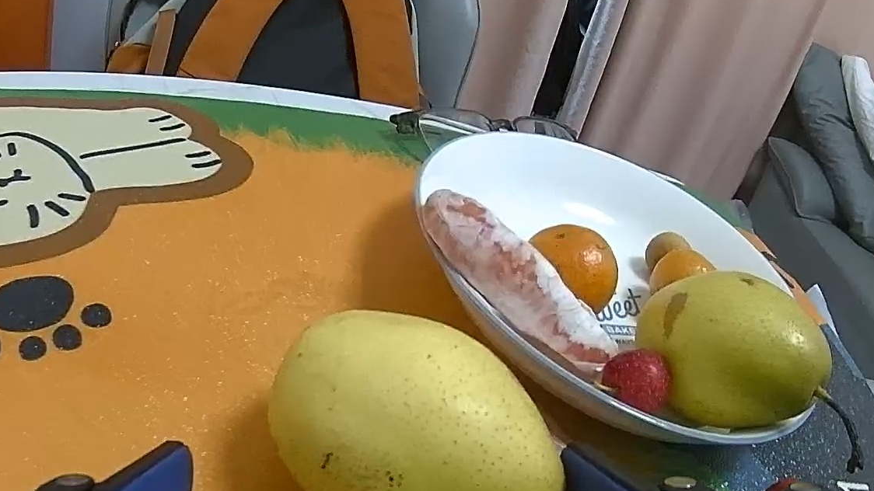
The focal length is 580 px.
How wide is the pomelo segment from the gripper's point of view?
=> 2.3 centimeters
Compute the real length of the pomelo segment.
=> 8.6 centimeters
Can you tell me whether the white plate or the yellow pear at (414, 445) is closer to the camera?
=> The yellow pear
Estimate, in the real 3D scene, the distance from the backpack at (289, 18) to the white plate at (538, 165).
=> 40.8 centimeters
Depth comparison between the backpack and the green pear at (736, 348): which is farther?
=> The backpack
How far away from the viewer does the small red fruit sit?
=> 18.6 centimeters
